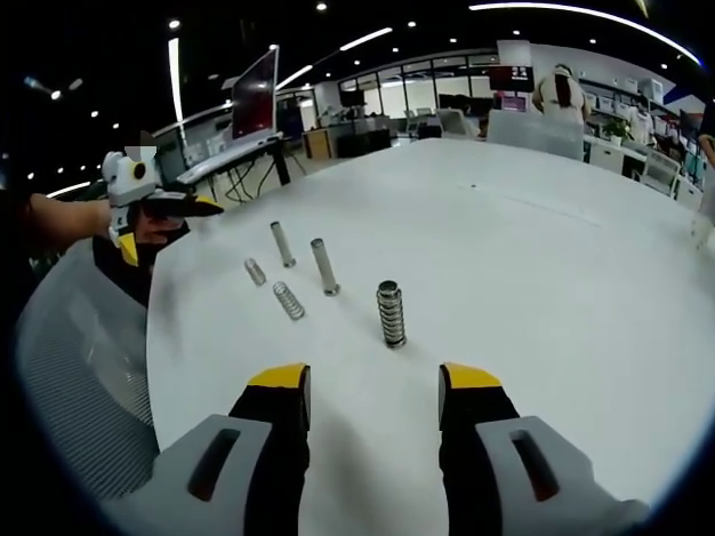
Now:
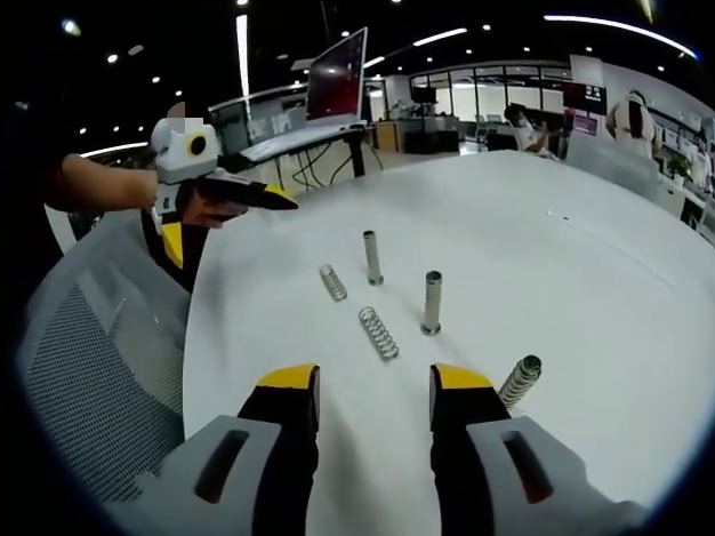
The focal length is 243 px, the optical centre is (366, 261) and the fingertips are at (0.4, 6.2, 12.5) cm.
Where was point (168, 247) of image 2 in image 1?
[126, 255]
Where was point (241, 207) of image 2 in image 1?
[180, 220]
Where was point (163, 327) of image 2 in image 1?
[126, 342]
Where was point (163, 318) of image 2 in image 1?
[125, 333]
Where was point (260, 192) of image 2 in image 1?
[193, 203]
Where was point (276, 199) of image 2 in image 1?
[207, 207]
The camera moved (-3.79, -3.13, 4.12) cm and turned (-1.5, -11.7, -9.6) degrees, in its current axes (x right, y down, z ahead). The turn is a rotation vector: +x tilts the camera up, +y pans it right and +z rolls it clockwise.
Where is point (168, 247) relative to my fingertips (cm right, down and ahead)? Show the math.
Match in image 1: (126, 255)
Lens distortion: too large to triangulate
Depth ≈ 15.4 cm
Right of the camera ≈ -16.7 cm
Down from the camera ≈ -1.1 cm
Offset = (right, down, depth) - fingertips = (-16.7, -1.1, 15.4) - (0.4, 6.2, 12.5) = (-17.1, -7.3, 2.9) cm
Would closing now pinch that exact spot? no
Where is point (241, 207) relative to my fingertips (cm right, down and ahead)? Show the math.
Match in image 1: (180, 220)
Lens distortion: too large to triangulate
Depth ≈ 27.8 cm
Right of the camera ≈ -16.1 cm
Down from the camera ≈ -6.9 cm
Offset = (right, down, depth) - fingertips = (-16.1, -6.9, 27.8) - (0.4, 6.2, 12.5) = (-16.5, -13.1, 15.3) cm
Would closing now pinch that exact spot? no
